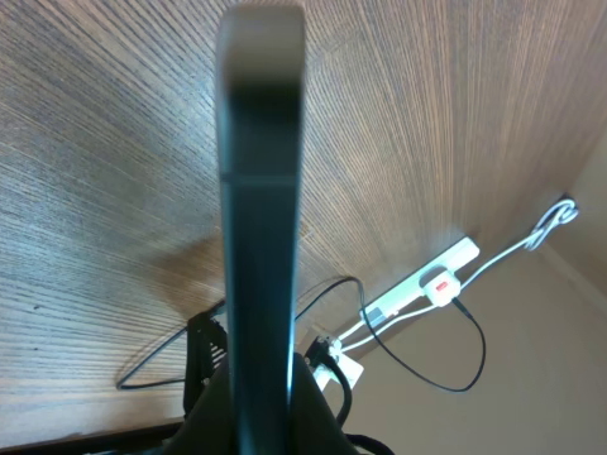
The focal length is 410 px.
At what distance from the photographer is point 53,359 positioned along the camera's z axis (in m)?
0.282

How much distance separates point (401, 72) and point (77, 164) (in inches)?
7.52

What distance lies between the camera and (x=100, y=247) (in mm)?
223

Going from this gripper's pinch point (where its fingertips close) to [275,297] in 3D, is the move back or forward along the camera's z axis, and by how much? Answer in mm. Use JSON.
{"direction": "back", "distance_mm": 40}

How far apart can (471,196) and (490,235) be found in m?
0.245

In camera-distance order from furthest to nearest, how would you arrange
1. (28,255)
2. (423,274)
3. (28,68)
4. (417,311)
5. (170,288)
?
(417,311) → (423,274) → (170,288) → (28,255) → (28,68)

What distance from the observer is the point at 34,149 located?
0.159 metres

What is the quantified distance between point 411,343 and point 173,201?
2.950 ft

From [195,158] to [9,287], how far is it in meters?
0.123

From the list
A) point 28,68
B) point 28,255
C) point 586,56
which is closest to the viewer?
point 28,68

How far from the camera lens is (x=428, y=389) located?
965mm

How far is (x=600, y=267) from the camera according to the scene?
2.883 feet

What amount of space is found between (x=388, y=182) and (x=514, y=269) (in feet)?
2.544

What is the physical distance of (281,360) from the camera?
0.198 feet

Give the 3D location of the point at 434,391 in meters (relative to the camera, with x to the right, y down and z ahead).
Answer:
(0.296, 0.374, 0.961)

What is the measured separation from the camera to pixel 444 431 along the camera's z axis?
3.048 ft

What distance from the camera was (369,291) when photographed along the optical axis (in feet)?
1.913

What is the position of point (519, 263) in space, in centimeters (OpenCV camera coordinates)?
(50.0, 8.4, 100.1)

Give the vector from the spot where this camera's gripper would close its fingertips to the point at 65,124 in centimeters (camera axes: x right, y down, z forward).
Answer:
(-8.7, -7.6, 6.4)

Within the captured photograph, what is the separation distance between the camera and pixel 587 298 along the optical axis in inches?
36.66

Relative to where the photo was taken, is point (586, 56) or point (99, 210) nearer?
point (99, 210)

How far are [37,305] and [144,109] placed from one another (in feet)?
0.472

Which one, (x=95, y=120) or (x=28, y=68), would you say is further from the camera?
(x=95, y=120)

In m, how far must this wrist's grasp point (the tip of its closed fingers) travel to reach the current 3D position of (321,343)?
0.240

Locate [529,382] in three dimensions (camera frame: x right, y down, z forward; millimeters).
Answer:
(477, 330, 912)

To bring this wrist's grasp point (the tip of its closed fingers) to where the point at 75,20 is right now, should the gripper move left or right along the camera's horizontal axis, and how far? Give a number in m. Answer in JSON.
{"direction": "left", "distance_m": 0.069}

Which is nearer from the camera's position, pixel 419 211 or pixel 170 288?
pixel 170 288
